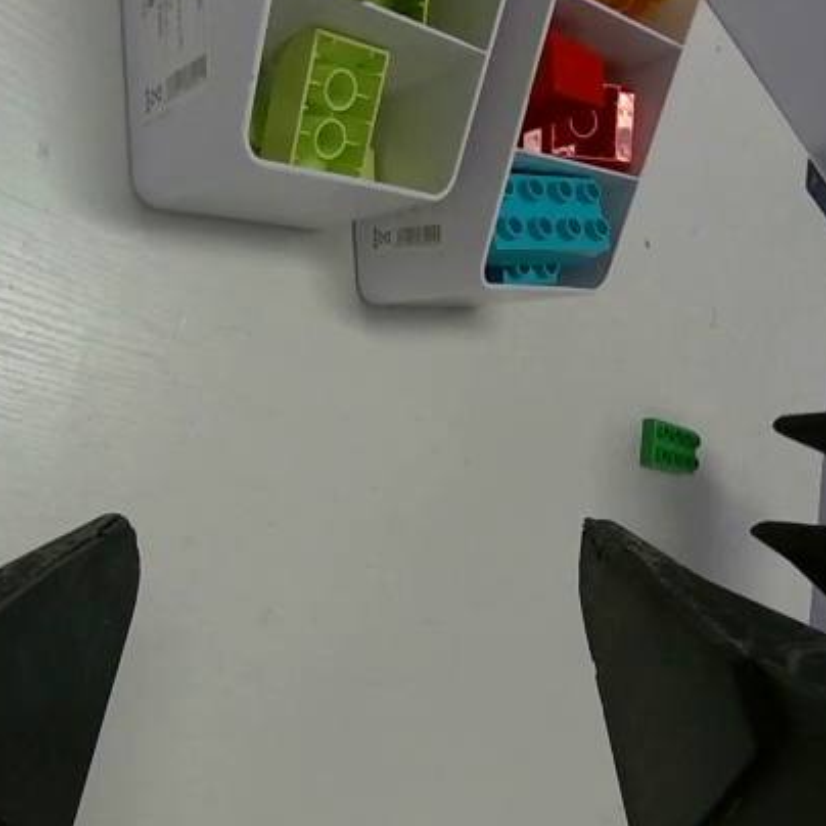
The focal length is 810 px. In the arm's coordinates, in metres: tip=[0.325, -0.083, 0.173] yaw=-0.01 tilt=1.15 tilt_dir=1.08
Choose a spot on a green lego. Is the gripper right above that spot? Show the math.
Green lego: at (328, 84)
Where the gripper would land: (17, 514)
Gap right in the picture ≈ 0.074 m
Gap up in the picture ≈ 0.147 m
Picture right, in the arm's axes = (cos(yaw), sin(yaw)) = (cos(-0.01), sin(-0.01)) = (1.000, -0.010)
Picture up, in the arm's axes = (-sin(yaw), cos(yaw)) = (0.010, 1.000)
Move = gap right × picture right + gap up × picture up = 0.074 × (1.000, -0.010) + 0.147 × (0.010, 1.000) = (0.075, 0.146) m
Goal = tip + move = (0.325, -0.083) + (0.075, 0.146) = (0.400, 0.063) m
Distance to move = √(0.075² + 0.146²) = 0.164 m
Lined up (within 0.02 m)? 0.164 ≥ 0.02, so no
